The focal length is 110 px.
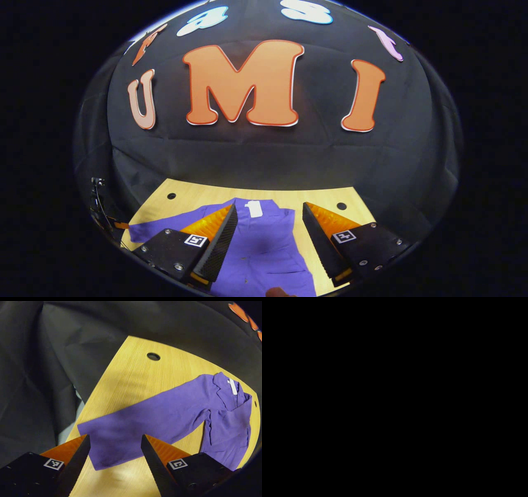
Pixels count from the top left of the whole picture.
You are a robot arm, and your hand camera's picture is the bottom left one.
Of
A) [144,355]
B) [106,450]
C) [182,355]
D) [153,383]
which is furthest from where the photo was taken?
[182,355]

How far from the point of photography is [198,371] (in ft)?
1.237

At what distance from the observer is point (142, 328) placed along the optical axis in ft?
1.302

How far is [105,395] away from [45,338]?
1.665 ft

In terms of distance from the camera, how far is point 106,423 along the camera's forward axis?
0.217 metres

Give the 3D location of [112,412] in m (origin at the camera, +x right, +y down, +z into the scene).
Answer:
(-0.040, 0.034, 0.234)

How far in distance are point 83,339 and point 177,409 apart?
1.838ft

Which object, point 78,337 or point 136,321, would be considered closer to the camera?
point 136,321

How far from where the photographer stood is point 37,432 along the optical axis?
0.385 metres

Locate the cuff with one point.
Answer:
(100, 449)

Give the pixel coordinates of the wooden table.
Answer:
[131,378]

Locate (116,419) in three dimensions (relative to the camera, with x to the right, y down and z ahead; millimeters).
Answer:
(-31, 50, 226)

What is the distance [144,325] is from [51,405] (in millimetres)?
707

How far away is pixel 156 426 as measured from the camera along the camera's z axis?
0.770 ft

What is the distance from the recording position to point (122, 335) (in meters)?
0.463

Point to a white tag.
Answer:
(232,386)

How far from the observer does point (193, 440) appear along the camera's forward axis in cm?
22.3

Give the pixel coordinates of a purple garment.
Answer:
(229, 419)

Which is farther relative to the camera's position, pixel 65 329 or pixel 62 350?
pixel 62 350

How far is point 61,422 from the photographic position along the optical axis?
642 mm

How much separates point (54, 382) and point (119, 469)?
0.615m
